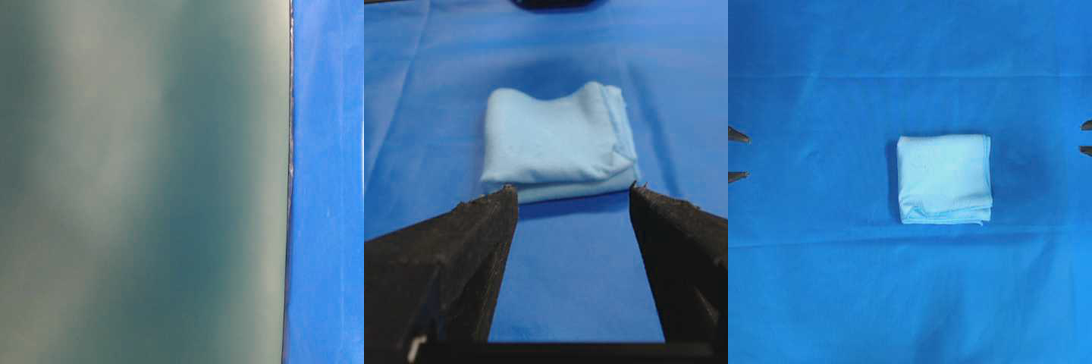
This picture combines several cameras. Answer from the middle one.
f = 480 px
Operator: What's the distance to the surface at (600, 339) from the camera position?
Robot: Close to 32.6 cm.
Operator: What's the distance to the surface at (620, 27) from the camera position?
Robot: Close to 65.5 cm.
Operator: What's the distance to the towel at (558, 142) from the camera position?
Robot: Close to 45.6 cm.
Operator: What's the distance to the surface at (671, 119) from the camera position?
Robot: Close to 49.7 cm.
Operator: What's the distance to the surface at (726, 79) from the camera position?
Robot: Close to 54.5 cm.
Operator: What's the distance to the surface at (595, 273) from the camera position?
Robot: Close to 36.7 cm.
